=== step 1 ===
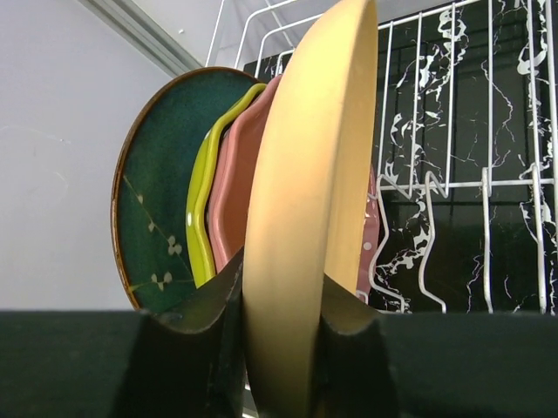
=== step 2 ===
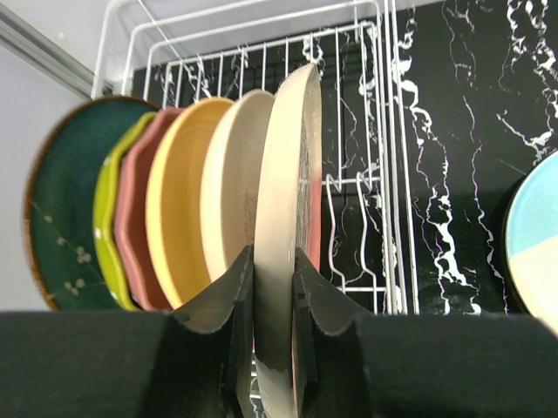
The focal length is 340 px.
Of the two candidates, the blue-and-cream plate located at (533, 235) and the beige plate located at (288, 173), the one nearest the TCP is the beige plate.
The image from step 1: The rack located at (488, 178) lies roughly 9 inches from the fingertips.
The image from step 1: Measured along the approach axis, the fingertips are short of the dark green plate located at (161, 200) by 2 inches.
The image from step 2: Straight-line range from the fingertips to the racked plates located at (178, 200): 4 inches.
